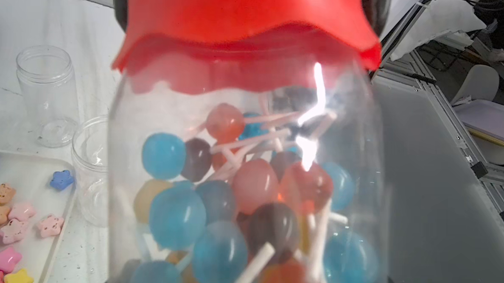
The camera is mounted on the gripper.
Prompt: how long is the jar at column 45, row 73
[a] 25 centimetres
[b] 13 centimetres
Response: b

